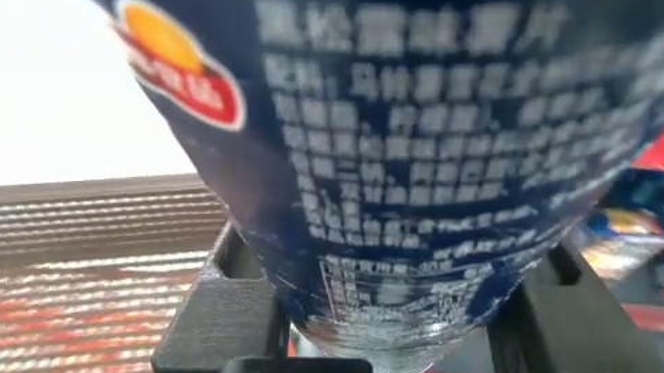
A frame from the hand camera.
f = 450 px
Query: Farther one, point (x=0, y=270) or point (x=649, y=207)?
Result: Point (x=649, y=207).
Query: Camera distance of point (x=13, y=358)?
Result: 39.0 cm.
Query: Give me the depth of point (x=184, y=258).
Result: 44.4 cm.
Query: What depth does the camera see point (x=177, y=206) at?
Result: 40.9 cm.
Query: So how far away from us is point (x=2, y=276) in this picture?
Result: 42.0 cm.
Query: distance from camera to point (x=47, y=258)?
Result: 43.0 cm.
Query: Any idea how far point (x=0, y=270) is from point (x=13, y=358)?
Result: 8.3 cm.
